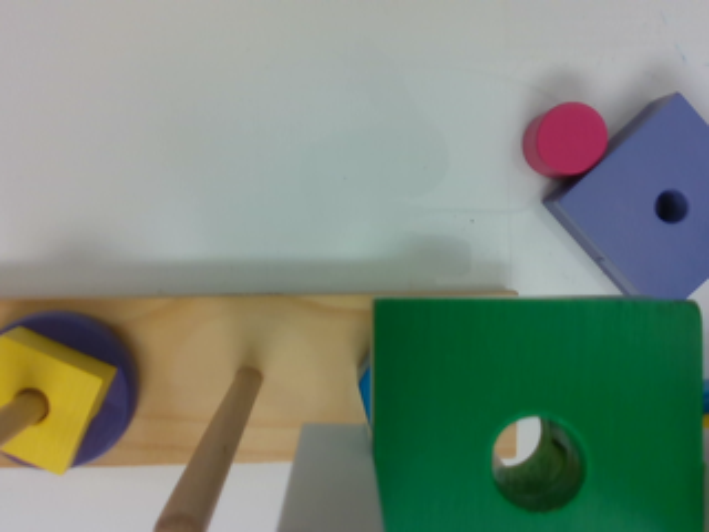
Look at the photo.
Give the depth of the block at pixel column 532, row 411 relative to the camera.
4.3 inches.
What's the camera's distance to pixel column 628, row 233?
13.0 inches.
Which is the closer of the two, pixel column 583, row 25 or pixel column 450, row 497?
Pixel column 450, row 497.
